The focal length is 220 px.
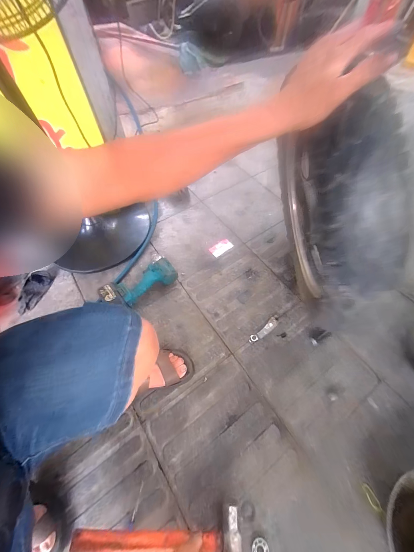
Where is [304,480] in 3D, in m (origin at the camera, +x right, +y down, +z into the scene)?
(0.225, 0.475, 0.500)

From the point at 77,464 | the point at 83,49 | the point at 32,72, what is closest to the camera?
the point at 77,464

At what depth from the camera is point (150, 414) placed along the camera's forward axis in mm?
570

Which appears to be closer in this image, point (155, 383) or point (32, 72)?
point (155, 383)

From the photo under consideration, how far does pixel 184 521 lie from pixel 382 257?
642 millimetres

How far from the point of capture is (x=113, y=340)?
7.79 inches

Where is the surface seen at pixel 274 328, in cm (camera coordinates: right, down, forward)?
(21.0, 16.4, 66.9)

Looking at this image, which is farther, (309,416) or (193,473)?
(309,416)

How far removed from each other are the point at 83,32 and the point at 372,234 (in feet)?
3.197

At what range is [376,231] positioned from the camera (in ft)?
0.892

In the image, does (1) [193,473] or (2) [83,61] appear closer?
(1) [193,473]

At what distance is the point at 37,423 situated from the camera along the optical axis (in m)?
0.186

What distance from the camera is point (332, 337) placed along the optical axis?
0.658 meters

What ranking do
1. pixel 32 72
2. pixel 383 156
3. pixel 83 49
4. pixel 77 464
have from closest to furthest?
pixel 383 156 < pixel 77 464 < pixel 32 72 < pixel 83 49

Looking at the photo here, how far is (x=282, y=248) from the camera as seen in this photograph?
32.88 inches

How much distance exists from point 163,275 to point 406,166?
0.617 meters

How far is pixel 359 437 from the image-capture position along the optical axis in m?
0.536

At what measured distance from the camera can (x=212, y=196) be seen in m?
0.968

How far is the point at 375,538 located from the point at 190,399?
1.544 ft

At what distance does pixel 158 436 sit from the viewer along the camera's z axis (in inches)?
21.48

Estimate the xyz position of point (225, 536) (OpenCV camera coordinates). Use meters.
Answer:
(0.036, 0.516, 0.426)

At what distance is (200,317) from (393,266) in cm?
51.0

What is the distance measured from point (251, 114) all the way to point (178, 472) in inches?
28.56
